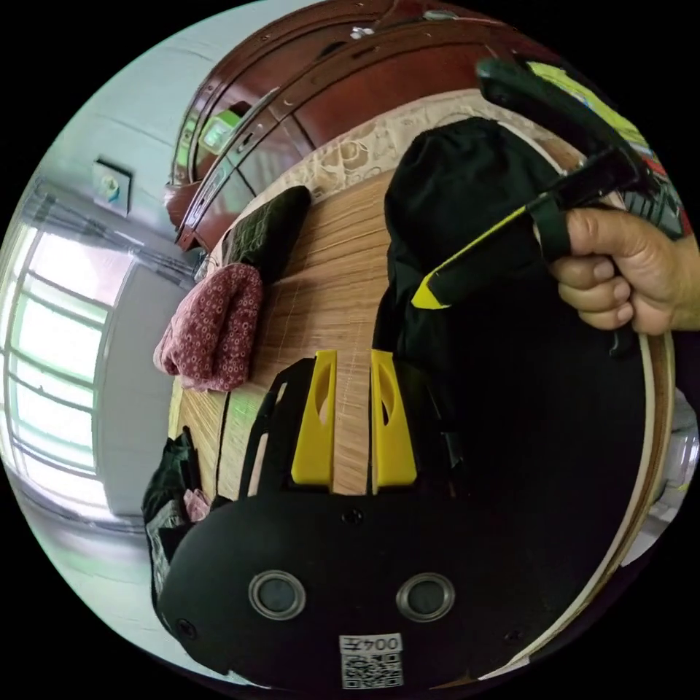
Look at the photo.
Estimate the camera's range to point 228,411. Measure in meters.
0.457 m
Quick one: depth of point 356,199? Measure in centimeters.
37.8 cm
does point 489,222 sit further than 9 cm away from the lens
Yes
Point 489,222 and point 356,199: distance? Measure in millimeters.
311 mm
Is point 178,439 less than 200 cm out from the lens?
Yes
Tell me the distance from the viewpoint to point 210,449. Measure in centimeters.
48.0 cm
